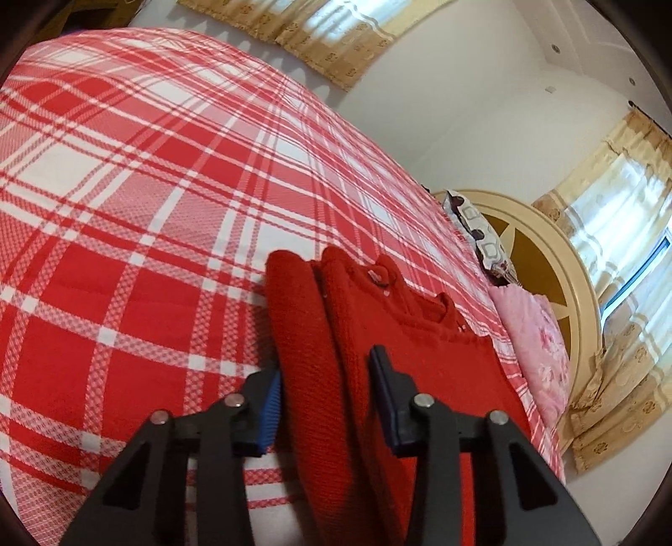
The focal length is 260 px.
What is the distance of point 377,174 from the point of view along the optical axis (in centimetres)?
55.8

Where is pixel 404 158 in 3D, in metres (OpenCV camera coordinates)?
(0.655, -1.106, 1.941)

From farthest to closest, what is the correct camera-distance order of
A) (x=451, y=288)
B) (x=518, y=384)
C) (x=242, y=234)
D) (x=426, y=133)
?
(x=426, y=133), (x=518, y=384), (x=451, y=288), (x=242, y=234)

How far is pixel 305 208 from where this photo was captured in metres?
0.209

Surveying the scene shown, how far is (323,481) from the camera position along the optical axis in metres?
0.072

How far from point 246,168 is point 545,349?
0.977 metres

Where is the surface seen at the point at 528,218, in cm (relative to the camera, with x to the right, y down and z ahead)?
(115.4, -39.7, 111.0)

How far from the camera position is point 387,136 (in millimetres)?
1777

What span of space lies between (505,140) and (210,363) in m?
2.172

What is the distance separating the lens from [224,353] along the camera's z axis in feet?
0.332

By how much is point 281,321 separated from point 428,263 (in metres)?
0.336

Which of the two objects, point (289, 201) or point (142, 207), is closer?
point (142, 207)

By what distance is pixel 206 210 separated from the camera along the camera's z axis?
137mm

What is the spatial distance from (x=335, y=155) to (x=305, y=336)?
0.381 metres

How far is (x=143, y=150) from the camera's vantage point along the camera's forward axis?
11.9cm

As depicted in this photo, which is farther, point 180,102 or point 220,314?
point 180,102

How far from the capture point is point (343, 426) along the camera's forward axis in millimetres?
86

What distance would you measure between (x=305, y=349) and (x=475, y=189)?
6.025 feet

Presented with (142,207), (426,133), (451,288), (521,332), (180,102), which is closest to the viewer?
(142,207)

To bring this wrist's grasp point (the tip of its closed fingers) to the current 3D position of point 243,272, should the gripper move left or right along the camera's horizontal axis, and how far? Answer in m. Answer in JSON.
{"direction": "left", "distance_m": 0.045}

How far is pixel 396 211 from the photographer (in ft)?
1.425

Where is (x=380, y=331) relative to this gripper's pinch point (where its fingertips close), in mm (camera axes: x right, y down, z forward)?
(32, -8, 22)

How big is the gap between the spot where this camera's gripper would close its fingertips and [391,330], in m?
0.055

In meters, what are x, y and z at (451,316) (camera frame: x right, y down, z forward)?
(0.154, 0.037, 0.293)

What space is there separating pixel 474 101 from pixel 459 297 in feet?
7.040

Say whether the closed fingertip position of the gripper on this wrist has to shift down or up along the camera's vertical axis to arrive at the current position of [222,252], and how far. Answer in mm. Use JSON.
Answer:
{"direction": "up", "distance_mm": 54}

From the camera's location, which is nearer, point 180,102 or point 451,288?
point 180,102
